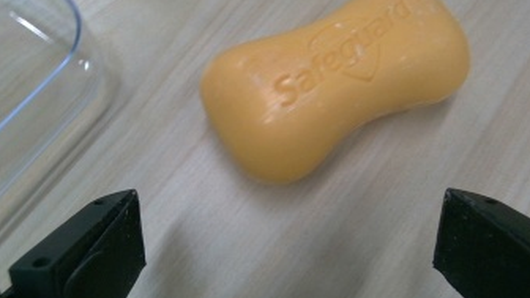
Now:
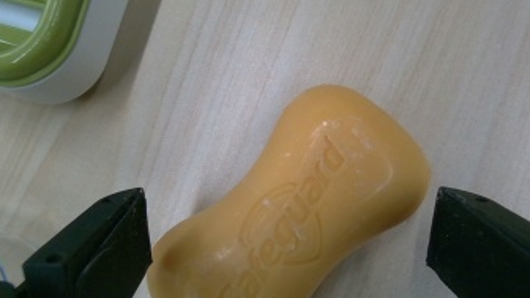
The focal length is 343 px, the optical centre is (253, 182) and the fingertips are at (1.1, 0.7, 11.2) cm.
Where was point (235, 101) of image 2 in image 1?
out of view
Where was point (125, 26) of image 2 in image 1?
out of view
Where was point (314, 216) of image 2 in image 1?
[375, 46]
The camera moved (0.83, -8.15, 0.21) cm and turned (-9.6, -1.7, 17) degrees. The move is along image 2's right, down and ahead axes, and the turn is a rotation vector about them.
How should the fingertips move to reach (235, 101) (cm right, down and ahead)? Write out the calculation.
In image 1: out of view, so can't triangulate
Depth ≈ 13.0 cm
Right of the camera = (x − centre x) × depth ÷ focal length = (235 − 253) × 13.0 ÷ 343 = -0.7 cm
Down from the camera = (y − centre y) × depth ÷ focal length = (101 − 182) × 13.0 ÷ 343 = -3.1 cm
From the fingertips = (right, down, depth) − fingertips = (-0.7, -3.1, 13.0) − (1.1, 0.7, 11.2) = (-1.8, -3.8, 1.8) cm
Between the fingers? no
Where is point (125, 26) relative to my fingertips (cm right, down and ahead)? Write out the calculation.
In image 1: out of view, so can't triangulate
Depth ≈ 13.7 cm
Right of the camera = (x − centre x) × depth ÷ focal length = (125 − 253) × 13.7 ÷ 343 = -5.1 cm
Down from the camera = (y − centre y) × depth ÷ focal length = (26 − 182) × 13.7 ÷ 343 = -6.2 cm
From the fingertips = (right, down, depth) − fingertips = (-5.1, -6.2, 13.7) − (1.1, 0.7, 11.2) = (-6.2, -6.9, 2.5) cm
Between the fingers? no
